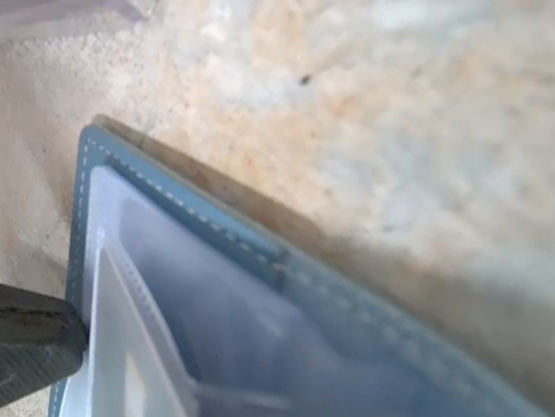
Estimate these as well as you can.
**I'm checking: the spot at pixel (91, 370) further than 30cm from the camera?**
no

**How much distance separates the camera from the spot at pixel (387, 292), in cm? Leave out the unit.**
7.1

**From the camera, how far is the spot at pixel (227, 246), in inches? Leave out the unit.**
3.2

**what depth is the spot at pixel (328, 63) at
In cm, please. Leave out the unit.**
7.2

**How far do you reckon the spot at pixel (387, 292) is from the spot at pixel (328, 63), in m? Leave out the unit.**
0.027

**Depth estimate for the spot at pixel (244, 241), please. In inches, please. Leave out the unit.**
3.1

